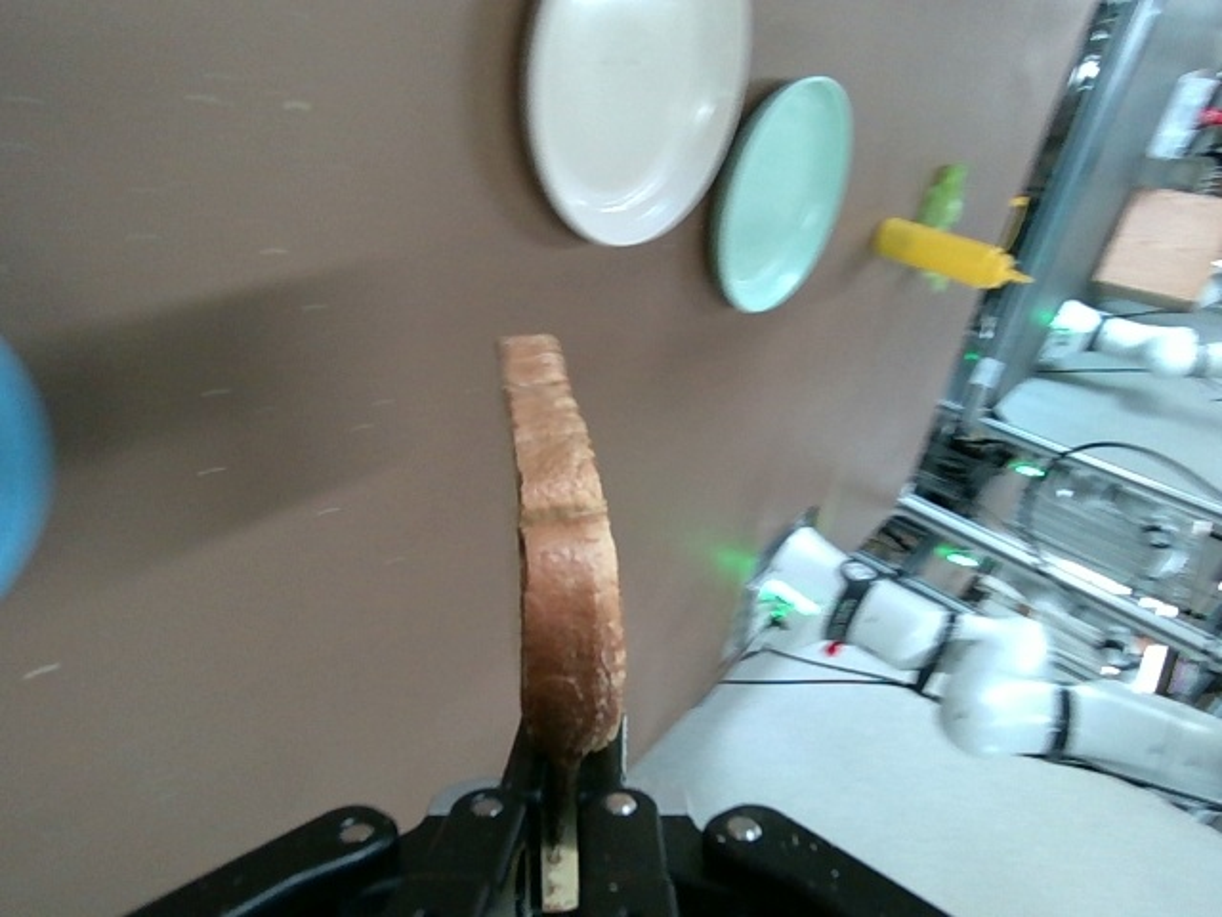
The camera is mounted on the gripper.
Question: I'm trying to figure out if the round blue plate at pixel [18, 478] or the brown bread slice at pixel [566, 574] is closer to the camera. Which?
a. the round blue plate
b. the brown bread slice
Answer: b

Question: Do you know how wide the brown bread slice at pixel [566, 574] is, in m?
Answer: 0.017m

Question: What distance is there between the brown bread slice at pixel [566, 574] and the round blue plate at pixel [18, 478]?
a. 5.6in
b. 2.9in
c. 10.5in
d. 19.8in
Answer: c

